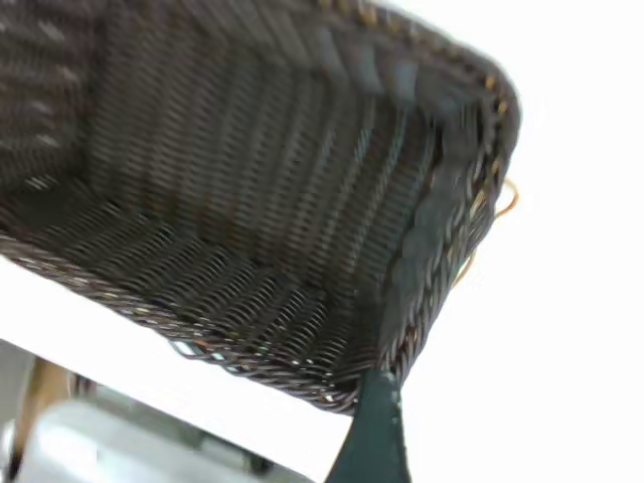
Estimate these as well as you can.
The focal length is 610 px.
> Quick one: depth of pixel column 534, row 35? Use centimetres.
40.6 centimetres
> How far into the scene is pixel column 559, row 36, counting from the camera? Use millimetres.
404 millimetres
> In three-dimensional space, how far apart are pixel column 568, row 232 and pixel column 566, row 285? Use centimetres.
3.8 centimetres
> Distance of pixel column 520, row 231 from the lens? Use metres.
0.435 metres
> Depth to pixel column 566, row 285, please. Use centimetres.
43.7 centimetres
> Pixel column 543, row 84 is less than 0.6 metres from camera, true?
Yes
